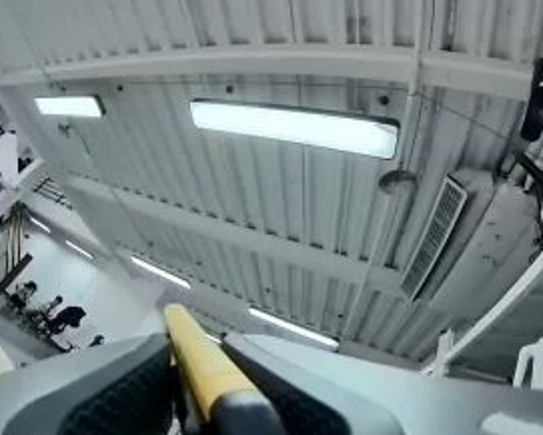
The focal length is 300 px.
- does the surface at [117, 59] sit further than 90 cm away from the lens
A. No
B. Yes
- B. Yes
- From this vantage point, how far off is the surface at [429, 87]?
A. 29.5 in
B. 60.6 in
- B. 60.6 in
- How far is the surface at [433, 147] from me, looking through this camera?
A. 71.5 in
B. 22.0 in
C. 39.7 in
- A. 71.5 in
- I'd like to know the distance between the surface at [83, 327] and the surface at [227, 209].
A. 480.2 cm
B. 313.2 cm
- A. 480.2 cm
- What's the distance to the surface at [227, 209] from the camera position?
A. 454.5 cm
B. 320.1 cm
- B. 320.1 cm
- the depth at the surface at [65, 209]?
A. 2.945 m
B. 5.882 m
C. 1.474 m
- B. 5.882 m
